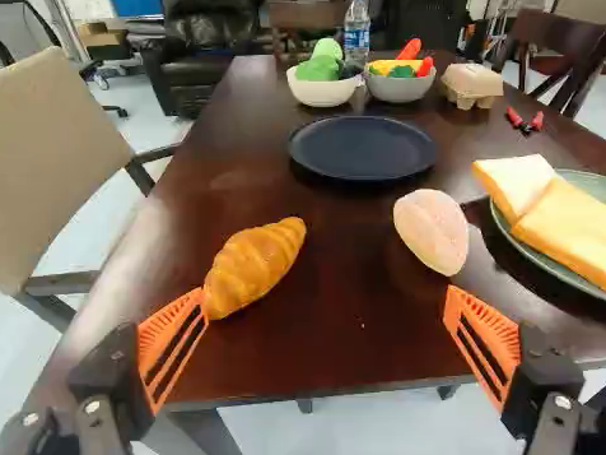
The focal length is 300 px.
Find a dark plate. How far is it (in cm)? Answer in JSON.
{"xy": [362, 149], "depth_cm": 53.2}
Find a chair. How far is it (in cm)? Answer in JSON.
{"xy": [21, 159], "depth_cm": 49.9}
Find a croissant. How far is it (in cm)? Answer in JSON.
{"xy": [253, 263], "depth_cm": 28.3}
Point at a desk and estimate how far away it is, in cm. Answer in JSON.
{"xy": [334, 333], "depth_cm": 27.1}
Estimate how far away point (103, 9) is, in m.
2.746
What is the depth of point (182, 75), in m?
2.274
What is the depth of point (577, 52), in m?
0.757
